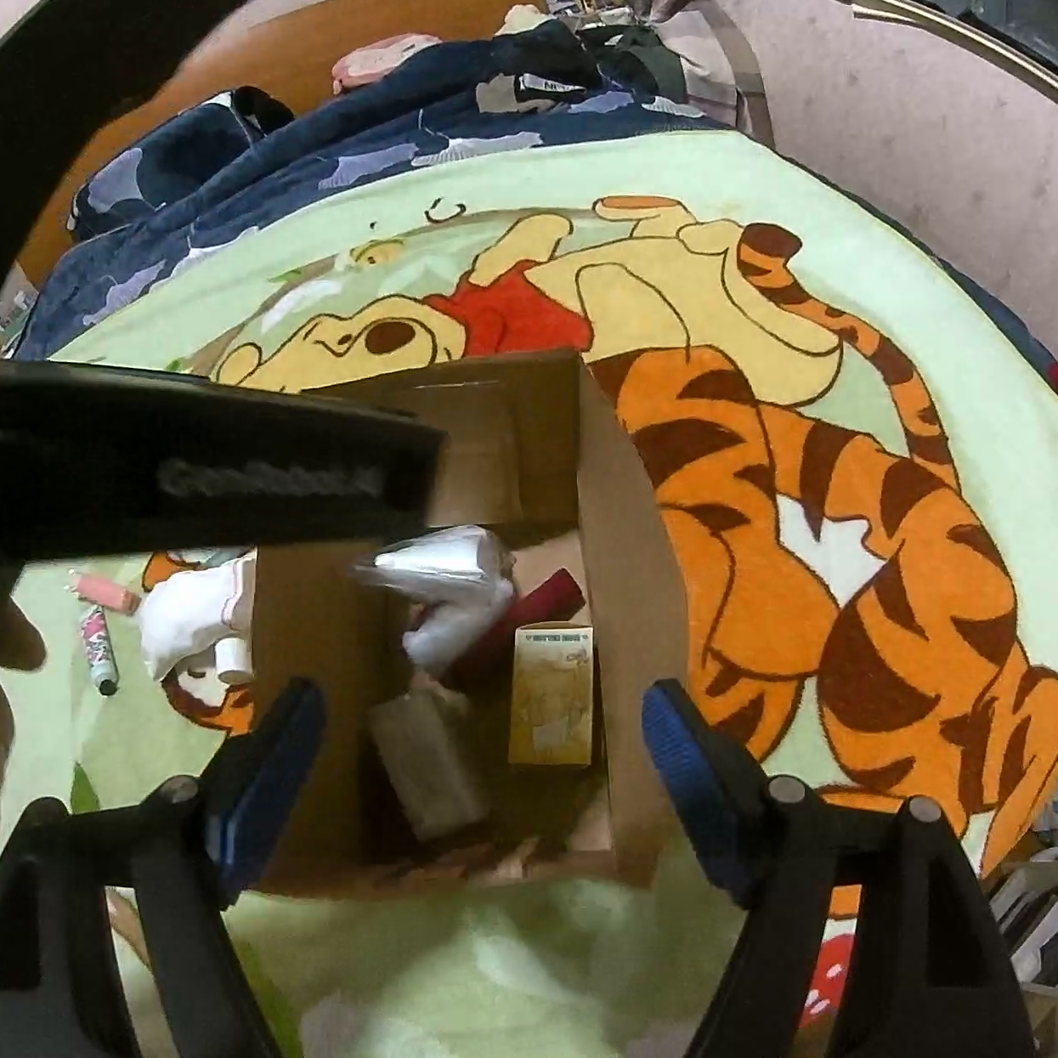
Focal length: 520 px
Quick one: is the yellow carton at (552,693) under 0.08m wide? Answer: yes
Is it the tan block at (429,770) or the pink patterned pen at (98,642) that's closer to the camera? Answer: tan block
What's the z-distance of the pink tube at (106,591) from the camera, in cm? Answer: 40.4
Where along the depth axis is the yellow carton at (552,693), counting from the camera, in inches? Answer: 10.9
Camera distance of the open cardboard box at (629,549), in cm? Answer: 22.6
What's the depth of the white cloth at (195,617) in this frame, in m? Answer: 0.345
